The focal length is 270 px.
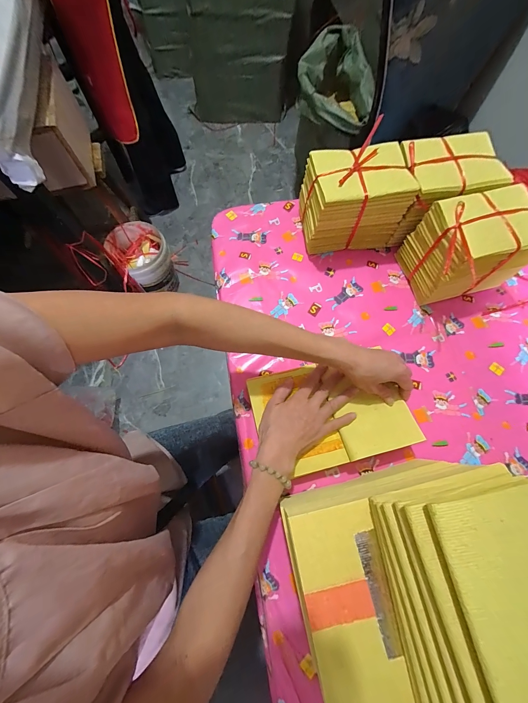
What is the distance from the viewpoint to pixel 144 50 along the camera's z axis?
1.651 metres

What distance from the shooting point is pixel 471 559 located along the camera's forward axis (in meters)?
0.179

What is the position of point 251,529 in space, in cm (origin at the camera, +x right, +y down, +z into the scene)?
(-1.5, 20.9, 31.8)

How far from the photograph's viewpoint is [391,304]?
1.703ft

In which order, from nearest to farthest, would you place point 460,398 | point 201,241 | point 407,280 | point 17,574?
point 17,574
point 460,398
point 407,280
point 201,241

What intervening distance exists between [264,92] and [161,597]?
214.6 cm

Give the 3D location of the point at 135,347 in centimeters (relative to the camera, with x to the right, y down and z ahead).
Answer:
(-13.5, -0.4, 28.3)

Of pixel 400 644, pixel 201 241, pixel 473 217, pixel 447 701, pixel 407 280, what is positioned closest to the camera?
pixel 447 701

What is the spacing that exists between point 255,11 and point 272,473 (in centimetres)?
196.3

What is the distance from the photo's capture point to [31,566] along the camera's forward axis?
16.7 cm

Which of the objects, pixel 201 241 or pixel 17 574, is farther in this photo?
pixel 201 241

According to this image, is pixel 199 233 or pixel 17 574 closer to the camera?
pixel 17 574

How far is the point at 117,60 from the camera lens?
3.518 feet

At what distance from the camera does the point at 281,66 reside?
1424 mm

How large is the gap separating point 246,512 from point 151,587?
0.387 feet

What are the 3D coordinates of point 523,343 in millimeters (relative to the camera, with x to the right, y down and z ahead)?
(476, -16, 498)

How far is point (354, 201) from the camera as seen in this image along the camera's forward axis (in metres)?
0.434

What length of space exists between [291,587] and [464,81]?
1426 millimetres

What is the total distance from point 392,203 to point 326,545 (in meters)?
0.496

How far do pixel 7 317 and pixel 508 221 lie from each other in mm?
621

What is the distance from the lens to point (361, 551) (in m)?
0.255

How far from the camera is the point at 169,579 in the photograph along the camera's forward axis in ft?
1.079

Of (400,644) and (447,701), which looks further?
(400,644)
